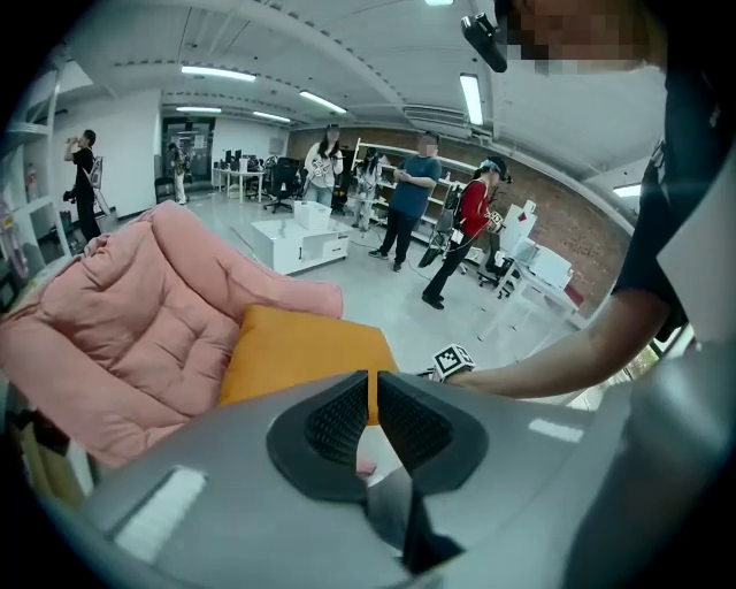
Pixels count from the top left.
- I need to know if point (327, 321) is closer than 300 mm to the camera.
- No.
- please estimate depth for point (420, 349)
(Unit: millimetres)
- About 1309 mm.
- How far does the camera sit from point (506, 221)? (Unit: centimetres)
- About 259.6 cm.
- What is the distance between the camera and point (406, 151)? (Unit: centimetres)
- About 314.2 cm.
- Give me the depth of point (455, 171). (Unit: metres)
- About 3.118 m.
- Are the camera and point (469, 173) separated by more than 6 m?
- No.
